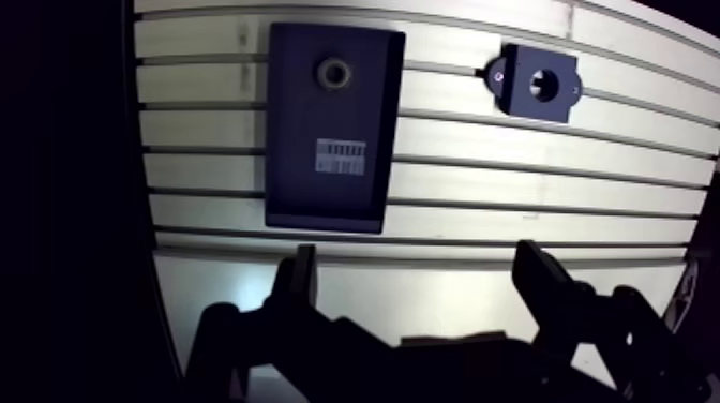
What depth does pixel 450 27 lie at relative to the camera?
377mm

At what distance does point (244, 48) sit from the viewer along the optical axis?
15.09 inches

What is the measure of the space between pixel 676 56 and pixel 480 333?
1.533 feet

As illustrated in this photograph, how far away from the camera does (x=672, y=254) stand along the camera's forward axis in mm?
501

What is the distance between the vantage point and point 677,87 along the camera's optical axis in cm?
39.1

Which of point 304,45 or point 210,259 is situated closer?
point 304,45

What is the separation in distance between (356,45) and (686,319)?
0.756 m

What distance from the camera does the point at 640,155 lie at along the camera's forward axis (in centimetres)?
43.3

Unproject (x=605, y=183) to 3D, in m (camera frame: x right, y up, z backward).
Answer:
(0.335, 0.028, -0.450)

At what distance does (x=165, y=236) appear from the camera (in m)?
0.472

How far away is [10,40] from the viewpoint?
1.081 ft

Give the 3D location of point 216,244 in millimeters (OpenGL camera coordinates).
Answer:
(-153, -47, -477)

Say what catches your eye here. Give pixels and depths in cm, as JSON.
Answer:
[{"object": "white barcode label", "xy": [341, 157], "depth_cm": 42.6}, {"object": "dark housing", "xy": [539, 85], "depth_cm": 39.8}, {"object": "slotted table", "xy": [535, 182], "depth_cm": 44.8}, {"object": "bearing", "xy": [333, 74], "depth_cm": 38.8}, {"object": "dark rectangular tray", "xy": [326, 198], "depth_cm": 44.5}]

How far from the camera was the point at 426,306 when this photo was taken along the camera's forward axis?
0.508 meters

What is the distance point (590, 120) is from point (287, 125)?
1.144ft

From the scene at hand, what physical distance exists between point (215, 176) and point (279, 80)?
0.129m

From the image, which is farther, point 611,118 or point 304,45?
point 611,118

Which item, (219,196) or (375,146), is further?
(219,196)
